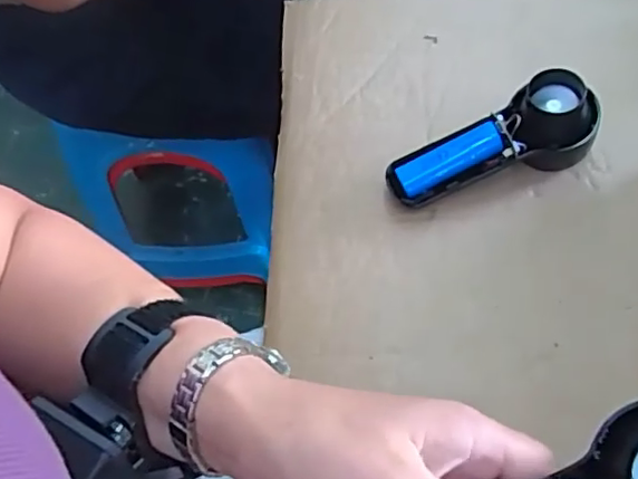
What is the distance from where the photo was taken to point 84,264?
0.341 metres

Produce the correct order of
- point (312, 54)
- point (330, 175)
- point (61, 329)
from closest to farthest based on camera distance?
point (61, 329) → point (330, 175) → point (312, 54)

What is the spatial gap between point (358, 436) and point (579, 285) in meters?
0.221

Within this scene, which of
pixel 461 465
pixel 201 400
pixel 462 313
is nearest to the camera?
pixel 461 465

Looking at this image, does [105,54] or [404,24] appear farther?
[105,54]

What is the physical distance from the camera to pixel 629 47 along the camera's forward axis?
501 mm

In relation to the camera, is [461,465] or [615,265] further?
[615,265]

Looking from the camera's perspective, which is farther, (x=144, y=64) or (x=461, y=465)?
(x=144, y=64)

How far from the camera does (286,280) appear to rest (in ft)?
1.376

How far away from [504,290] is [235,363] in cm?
19.6

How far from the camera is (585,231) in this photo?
0.415 metres

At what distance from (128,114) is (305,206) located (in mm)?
412

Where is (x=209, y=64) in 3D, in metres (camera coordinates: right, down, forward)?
(-0.115, -0.187, 0.715)

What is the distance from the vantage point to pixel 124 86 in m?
0.748

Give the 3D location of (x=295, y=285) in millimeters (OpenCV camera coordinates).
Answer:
(-14, 29, 418)

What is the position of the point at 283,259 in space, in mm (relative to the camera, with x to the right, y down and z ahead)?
(-22, 13, 427)

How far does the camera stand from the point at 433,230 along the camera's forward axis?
43.1 cm

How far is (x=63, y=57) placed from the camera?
71.9 cm

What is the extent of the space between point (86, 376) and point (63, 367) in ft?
0.042

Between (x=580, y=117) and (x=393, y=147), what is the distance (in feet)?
0.437

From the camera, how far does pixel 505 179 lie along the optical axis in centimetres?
44.1

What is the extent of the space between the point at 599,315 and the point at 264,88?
1.535 feet

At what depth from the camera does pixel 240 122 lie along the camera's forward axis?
77.5 centimetres
